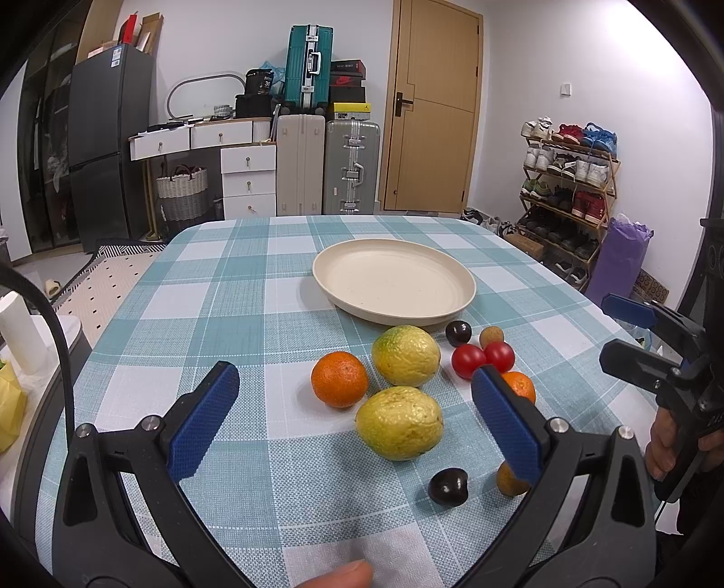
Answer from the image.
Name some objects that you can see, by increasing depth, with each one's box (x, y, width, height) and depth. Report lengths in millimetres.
- brown round fruit: [496, 461, 34, 37]; 116 mm
- dark purple plum: [428, 468, 40, 39]; 116 mm
- orange fruit: [501, 371, 35, 33]; 166 mm
- orange fruit: [311, 351, 57, 57]; 175 mm
- red tomato: [485, 341, 30, 33]; 206 mm
- red tomato: [451, 344, 38, 36]; 208 mm
- brown round fruit: [479, 326, 26, 24]; 236 mm
- dark purple plum: [445, 320, 27, 27]; 243 mm
- beige round plate: [313, 239, 163, 87]; 346 mm
- teal suitcase: [282, 25, 51, 90]; 1301 mm
- white wicker basket: [157, 166, 53, 55]; 1396 mm
- silver suitcase: [276, 114, 48, 102]; 1474 mm
- silver suitcase: [323, 120, 57, 95]; 1586 mm

